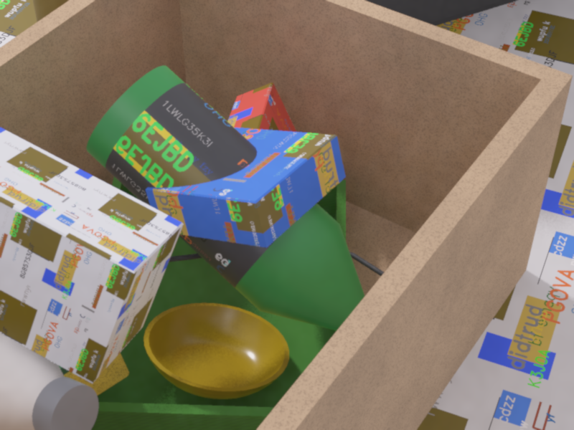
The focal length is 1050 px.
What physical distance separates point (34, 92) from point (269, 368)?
227 mm

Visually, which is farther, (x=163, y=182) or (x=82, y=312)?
(x=163, y=182)

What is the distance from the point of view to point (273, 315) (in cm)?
70.0

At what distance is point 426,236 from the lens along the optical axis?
524 millimetres

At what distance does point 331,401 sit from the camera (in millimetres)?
471

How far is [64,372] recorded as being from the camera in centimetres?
58.2

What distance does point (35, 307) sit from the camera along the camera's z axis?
1.633 feet

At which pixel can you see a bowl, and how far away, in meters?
[216,350], 0.674 meters

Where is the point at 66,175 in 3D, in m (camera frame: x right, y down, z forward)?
(-0.109, -0.019, 0.519)

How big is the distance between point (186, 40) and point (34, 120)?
0.504ft

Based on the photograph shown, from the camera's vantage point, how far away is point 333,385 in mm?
463

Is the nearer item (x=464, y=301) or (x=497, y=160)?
(x=497, y=160)

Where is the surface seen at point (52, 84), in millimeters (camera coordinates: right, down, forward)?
(-150, -83, 671)

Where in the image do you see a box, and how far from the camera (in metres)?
[257, 189], 0.550 metres

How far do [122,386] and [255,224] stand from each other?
17.6cm

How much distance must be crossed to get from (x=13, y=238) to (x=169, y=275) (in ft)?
0.81

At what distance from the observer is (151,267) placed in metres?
0.50

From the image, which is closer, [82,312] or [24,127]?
[82,312]

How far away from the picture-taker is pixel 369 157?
74.0 cm
